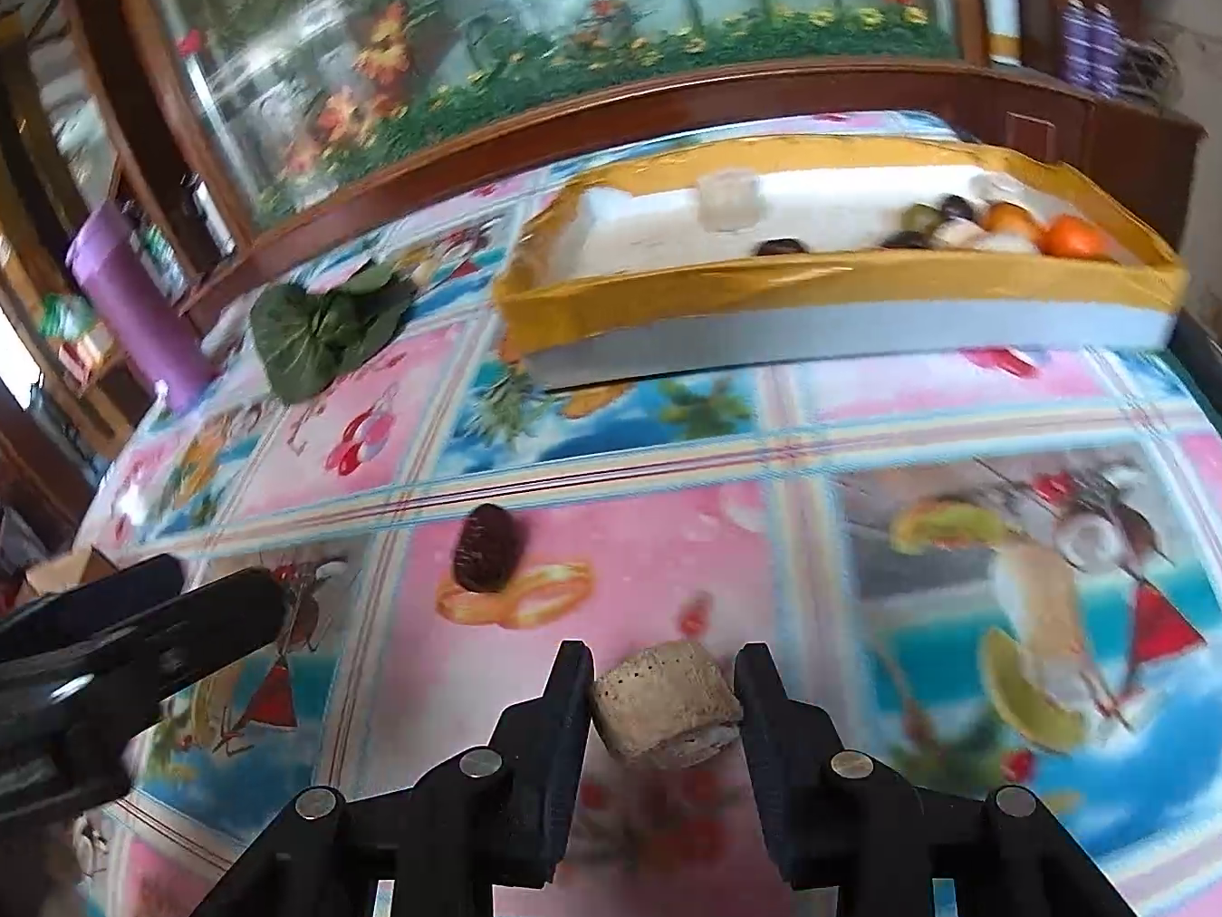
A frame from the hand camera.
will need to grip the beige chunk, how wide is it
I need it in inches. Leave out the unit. 1.1
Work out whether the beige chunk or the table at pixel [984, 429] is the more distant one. table
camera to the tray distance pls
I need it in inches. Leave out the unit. 6.8
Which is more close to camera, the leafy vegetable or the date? date
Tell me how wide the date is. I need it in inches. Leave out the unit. 0.8
